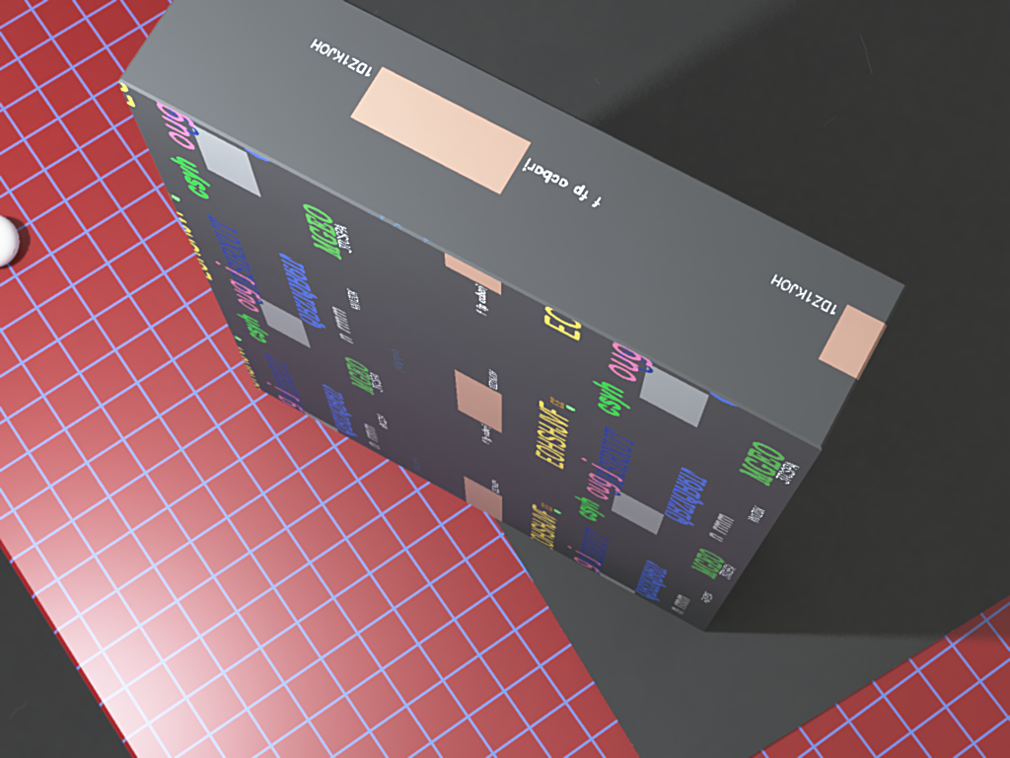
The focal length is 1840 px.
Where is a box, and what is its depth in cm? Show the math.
Position in the image: (503, 289)
Edges: (128, 103), (813, 462)
Span in pixels = sqrt((813 - 128)^2 + (462 - 103)^2) = 773 px
Real span ≈ 21.6 cm
Depth = focal length * real span / span in pixels = 1840 * 21.6 / 773 = 51.4 cm
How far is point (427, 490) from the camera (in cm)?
77.8
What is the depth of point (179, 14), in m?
0.51
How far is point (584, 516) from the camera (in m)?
0.68
